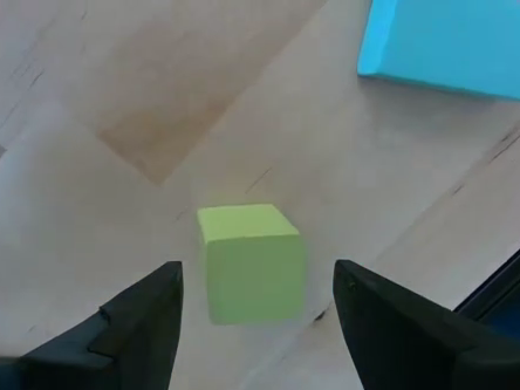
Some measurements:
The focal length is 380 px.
### Which side of the teal block at (466, 46) do I put my fingers on to slide it closer to the gripper, right or left, in the camera view?
Right.

### Which would survive longer if the image were gradually cropped from the left: the light green cube at (255, 255) or the teal block at (466, 46)?
The teal block.

